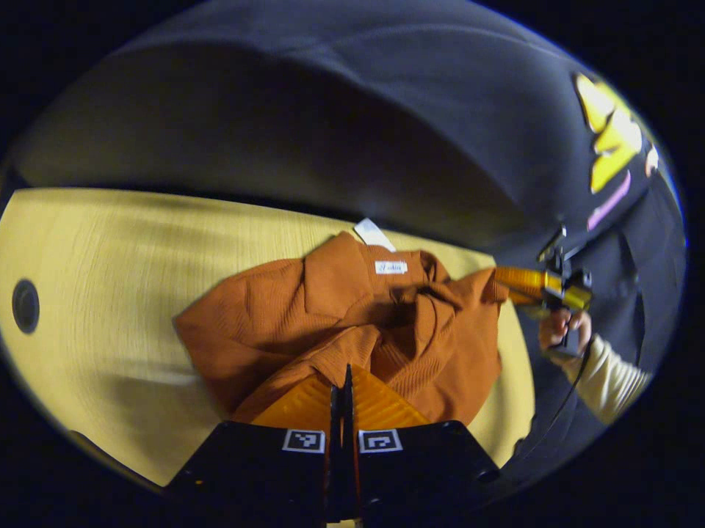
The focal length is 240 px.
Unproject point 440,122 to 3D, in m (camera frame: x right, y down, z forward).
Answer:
(0.068, -0.123, 0.139)

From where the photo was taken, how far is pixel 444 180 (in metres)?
0.229

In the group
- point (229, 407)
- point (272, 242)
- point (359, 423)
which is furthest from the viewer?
point (272, 242)

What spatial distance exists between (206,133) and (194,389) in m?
0.216

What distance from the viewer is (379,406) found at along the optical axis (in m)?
0.085

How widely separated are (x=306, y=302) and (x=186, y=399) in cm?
14.6

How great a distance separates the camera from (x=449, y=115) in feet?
0.432

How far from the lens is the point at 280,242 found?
0.238 meters

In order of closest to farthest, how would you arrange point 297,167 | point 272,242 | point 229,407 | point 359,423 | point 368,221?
1. point 359,423
2. point 229,407
3. point 297,167
4. point 272,242
5. point 368,221

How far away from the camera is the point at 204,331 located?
0.148 metres

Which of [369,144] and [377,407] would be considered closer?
[377,407]

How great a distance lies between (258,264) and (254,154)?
112 millimetres

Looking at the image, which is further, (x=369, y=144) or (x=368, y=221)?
(x=368, y=221)

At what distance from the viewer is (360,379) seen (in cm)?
11.2

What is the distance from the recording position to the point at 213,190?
182 mm

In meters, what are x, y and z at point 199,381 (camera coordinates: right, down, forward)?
(-0.120, 0.104, 0.133)

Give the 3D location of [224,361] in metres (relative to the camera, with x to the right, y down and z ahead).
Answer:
(-0.095, 0.082, 0.142)

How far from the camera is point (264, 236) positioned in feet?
0.748

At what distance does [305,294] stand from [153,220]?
0.175 m

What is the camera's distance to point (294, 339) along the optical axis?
0.183 meters

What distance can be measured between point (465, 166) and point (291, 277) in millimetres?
215

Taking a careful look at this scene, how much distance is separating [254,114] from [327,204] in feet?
0.488

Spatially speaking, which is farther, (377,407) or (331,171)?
(331,171)
